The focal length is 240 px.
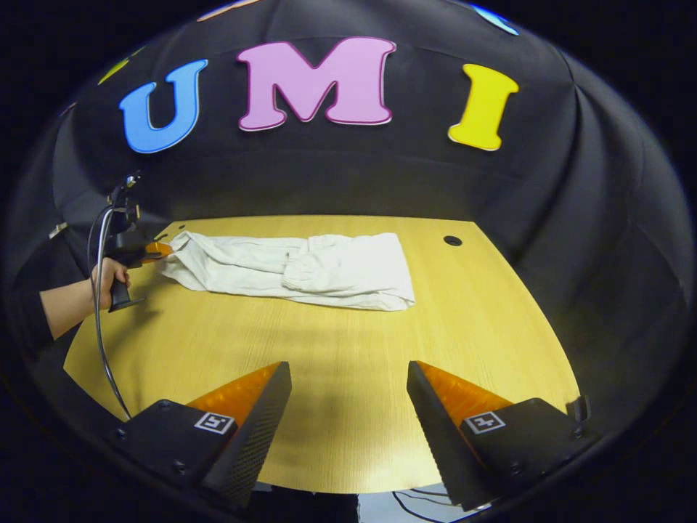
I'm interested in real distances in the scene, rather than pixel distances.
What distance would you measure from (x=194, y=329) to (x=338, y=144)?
56.3 cm

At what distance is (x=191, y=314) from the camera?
1.229 ft

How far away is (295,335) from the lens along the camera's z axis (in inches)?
14.39

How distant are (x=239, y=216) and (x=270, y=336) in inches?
19.43

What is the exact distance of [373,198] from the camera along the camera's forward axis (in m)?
0.652

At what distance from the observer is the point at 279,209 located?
66.5 centimetres

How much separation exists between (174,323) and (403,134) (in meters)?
0.705

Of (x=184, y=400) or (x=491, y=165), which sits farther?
(x=491, y=165)

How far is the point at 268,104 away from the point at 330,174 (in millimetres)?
275

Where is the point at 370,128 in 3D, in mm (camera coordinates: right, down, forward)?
(53, -364, 478)

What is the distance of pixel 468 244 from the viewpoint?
2.032ft

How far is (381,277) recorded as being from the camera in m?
0.451

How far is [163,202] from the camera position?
1.845 ft

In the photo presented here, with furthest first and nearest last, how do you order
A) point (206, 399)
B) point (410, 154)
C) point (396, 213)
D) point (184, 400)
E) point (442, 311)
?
point (396, 213) → point (410, 154) → point (442, 311) → point (184, 400) → point (206, 399)

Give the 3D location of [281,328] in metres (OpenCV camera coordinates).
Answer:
(-0.116, 0.131, 0.375)

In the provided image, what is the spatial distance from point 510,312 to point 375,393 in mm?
345

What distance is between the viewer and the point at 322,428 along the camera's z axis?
23.2 cm

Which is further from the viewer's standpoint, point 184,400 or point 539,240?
point 539,240

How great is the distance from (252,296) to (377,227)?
1.328 feet

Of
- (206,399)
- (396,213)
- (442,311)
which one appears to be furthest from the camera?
(396,213)

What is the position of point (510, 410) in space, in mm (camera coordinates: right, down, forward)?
(69, 71, 61)

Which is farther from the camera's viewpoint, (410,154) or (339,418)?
(410,154)

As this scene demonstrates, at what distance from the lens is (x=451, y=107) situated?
415 millimetres
